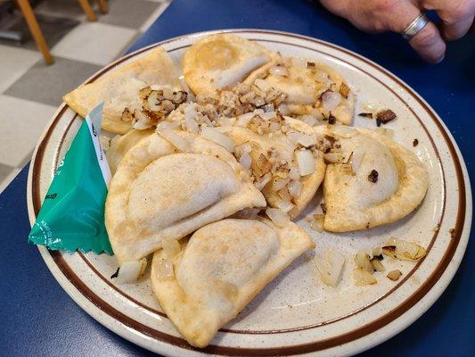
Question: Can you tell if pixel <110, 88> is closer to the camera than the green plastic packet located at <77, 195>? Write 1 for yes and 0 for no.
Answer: 0

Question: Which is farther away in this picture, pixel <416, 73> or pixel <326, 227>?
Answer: My answer is pixel <416, 73>.

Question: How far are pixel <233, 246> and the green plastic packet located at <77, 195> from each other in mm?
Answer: About 97 millimeters apart.

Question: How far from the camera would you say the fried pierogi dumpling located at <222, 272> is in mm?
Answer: It's about 361 millimeters away.

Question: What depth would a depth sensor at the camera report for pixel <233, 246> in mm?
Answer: Approximately 366 millimeters.

